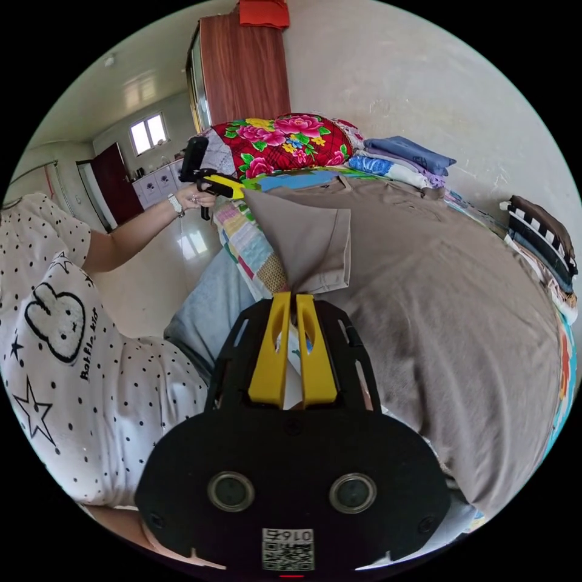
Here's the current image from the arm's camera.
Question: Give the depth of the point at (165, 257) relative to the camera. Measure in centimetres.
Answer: 149.2 centimetres.

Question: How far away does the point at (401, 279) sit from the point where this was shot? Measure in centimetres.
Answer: 21.1 centimetres.

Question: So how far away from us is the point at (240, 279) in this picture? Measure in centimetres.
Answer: 46.5 centimetres.

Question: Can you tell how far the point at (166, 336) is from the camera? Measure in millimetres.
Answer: 393 millimetres.

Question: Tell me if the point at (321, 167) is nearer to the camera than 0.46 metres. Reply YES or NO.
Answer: NO.

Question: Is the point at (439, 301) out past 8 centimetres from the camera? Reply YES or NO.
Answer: YES.

